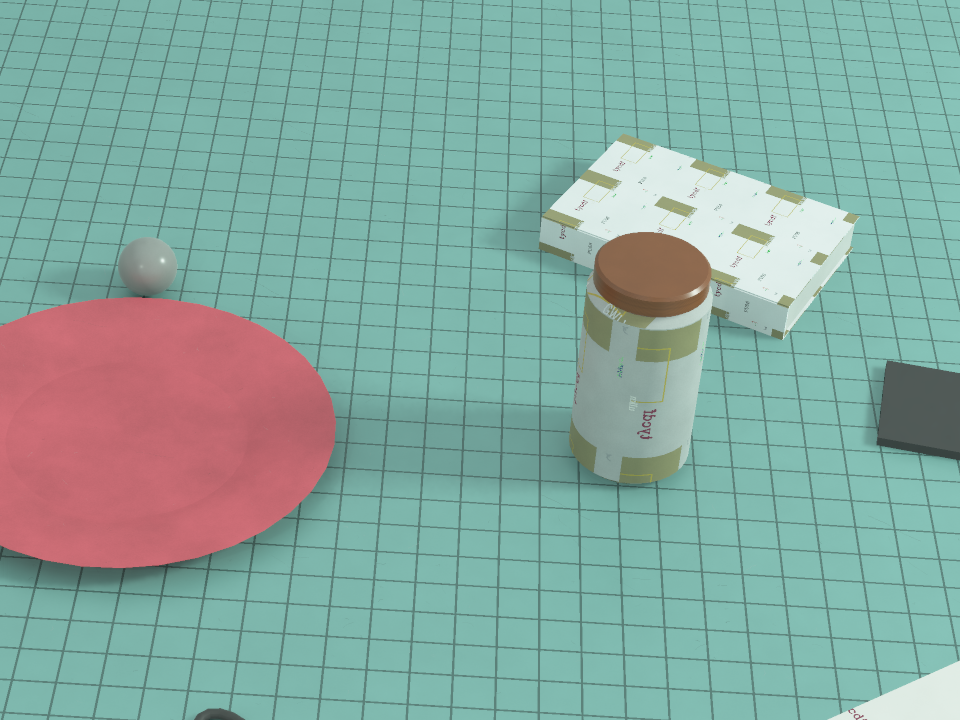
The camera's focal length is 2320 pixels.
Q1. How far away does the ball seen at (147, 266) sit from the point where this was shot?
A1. 155 centimeters

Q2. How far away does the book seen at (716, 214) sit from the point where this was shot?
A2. 165 centimeters

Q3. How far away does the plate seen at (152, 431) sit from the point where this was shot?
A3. 146 centimeters

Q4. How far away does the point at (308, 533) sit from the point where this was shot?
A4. 140 centimeters

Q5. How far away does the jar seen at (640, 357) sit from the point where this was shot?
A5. 139 centimeters

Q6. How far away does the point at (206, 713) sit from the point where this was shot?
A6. 128 centimeters

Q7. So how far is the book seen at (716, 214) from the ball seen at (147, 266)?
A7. 40 centimeters

